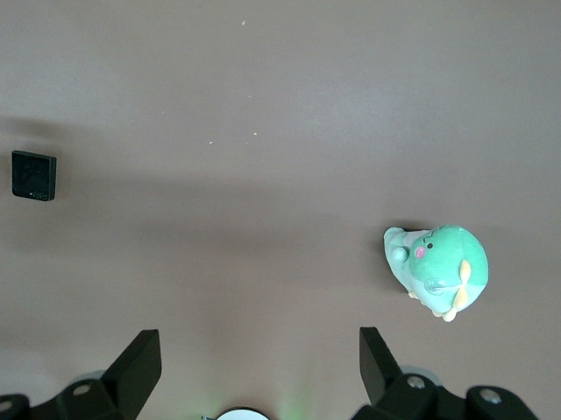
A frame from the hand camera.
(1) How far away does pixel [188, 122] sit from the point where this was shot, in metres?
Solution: 0.597
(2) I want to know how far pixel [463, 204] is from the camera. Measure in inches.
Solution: 23.7
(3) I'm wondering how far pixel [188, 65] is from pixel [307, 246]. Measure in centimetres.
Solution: 38.1
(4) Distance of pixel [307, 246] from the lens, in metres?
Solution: 0.632
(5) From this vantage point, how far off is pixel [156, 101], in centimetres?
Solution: 59.2
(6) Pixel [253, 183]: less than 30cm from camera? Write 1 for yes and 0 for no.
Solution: 0
